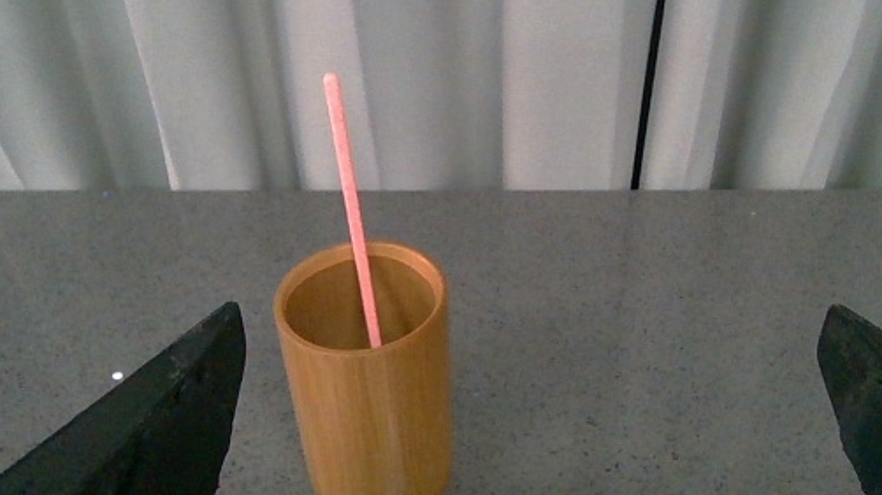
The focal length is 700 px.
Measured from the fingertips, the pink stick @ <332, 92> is 27 cm away.
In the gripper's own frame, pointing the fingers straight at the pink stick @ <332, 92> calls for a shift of 7 cm to the left and 7 cm down.
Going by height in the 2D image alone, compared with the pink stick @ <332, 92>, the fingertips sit lower.
